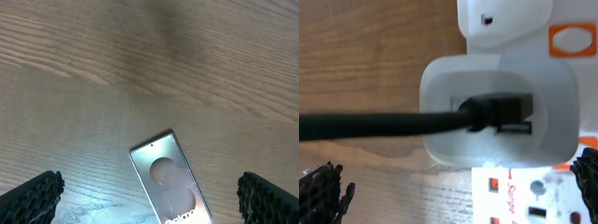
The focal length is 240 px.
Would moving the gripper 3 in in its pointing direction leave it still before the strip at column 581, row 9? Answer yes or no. no
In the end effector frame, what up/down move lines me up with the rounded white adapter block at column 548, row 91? up by 1.3 in
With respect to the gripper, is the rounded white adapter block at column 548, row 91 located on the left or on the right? right
